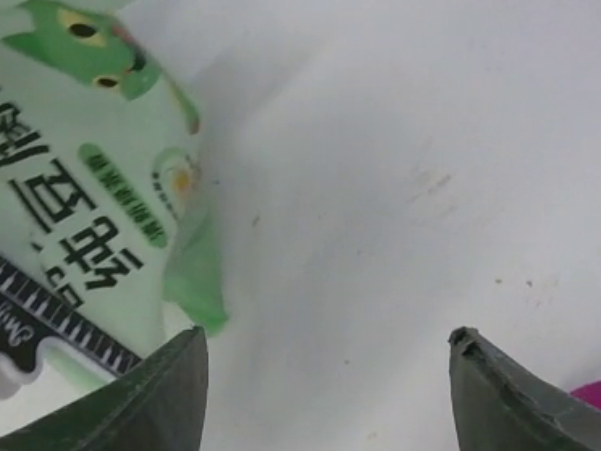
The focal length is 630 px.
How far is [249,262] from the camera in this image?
41.4 cm

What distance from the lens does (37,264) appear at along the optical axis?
0.249m

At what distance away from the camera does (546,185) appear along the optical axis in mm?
449

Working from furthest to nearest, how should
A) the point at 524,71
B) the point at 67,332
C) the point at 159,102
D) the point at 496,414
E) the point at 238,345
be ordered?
the point at 524,71 → the point at 238,345 → the point at 159,102 → the point at 67,332 → the point at 496,414

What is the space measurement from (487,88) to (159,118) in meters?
0.257

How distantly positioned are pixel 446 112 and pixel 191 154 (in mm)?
211

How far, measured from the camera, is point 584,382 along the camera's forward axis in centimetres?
42.2

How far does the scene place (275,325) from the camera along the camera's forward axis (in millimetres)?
407

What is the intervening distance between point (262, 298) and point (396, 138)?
0.477 ft

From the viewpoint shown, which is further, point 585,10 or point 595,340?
point 585,10

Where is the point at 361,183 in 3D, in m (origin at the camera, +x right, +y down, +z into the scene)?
(0.042, -0.028, 0.434)

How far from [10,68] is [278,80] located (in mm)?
201

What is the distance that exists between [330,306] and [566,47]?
26.7 centimetres

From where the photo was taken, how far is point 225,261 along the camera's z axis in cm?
41.3

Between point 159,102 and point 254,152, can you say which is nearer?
point 159,102

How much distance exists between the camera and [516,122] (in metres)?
0.456

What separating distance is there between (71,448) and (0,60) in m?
0.237

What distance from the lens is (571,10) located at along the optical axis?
48.0 cm

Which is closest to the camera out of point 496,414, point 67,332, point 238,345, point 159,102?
point 496,414

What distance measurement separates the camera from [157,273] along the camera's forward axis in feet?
0.910

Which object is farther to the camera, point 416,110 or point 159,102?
point 416,110

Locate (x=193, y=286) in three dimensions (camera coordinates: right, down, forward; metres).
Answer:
(-0.065, 0.038, 0.386)

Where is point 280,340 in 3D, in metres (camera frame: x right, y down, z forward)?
(-0.013, 0.074, 0.406)
